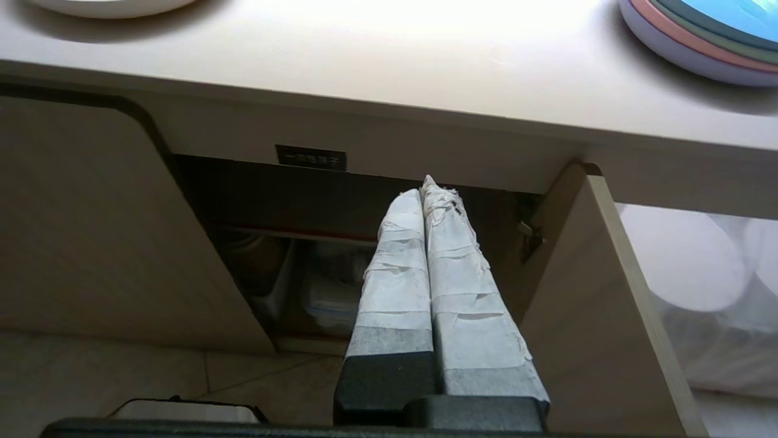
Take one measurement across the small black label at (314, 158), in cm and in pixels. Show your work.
Physical span ≈ 6.8 cm
Edges: (277, 154), (346, 162)
Apparent span = sqrt((346 - 277)^2 + (162 - 154)^2) = 69 px
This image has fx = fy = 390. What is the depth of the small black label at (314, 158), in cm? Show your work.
Distance = focal length * physical span / apparent span = 390 * 6.8 / 69 = 38.4 cm
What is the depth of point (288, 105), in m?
0.312
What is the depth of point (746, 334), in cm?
76.7
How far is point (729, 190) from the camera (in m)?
0.373
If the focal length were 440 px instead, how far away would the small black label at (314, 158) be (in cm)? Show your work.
Distance = focal length * physical span / apparent span = 440 * 6.8 / 69 = 43.4 cm
